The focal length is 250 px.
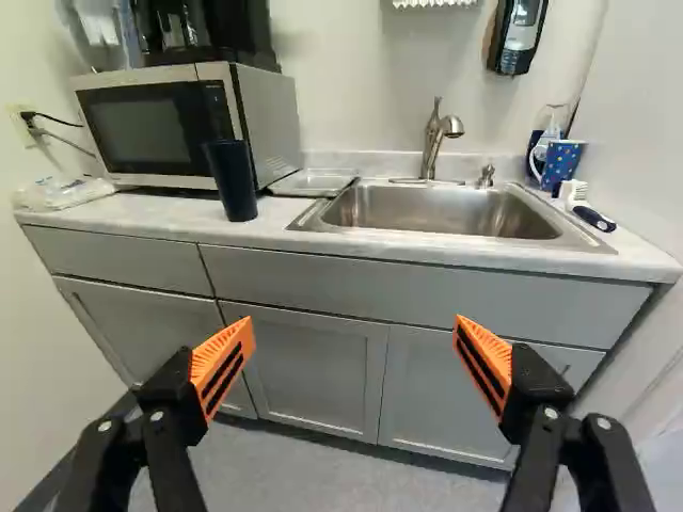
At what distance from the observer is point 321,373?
74.6 cm

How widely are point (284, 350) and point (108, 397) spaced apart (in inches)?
34.64

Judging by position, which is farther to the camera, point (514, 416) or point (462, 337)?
point (462, 337)

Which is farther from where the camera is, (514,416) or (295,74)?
(295,74)

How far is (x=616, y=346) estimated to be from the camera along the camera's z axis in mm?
515

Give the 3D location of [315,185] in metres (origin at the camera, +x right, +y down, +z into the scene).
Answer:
(-0.126, -0.285, 0.891)

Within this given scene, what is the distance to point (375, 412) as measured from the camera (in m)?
0.784

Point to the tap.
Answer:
[435, 139]

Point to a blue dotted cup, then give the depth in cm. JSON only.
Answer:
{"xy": [560, 162], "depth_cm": 72.5}

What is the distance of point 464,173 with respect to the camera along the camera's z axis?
93.9 centimetres

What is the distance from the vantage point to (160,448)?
0.303ft

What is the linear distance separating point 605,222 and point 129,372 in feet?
5.162

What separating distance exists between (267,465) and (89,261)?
2.771 ft

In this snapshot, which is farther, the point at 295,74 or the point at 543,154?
the point at 295,74

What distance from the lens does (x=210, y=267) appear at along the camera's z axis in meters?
0.606

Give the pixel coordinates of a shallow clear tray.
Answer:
(314,182)

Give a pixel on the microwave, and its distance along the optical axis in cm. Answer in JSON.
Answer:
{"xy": [160, 124], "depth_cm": 65.7}

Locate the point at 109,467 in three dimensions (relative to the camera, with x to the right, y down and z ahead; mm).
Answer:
(-90, 75, 90)

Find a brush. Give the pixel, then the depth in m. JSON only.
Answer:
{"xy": [586, 212], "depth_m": 0.564}

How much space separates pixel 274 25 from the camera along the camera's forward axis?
850mm

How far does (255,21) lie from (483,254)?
84.1 cm

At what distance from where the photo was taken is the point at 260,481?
0.834 m

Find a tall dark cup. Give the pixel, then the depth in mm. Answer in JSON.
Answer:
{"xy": [232, 180], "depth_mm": 546}
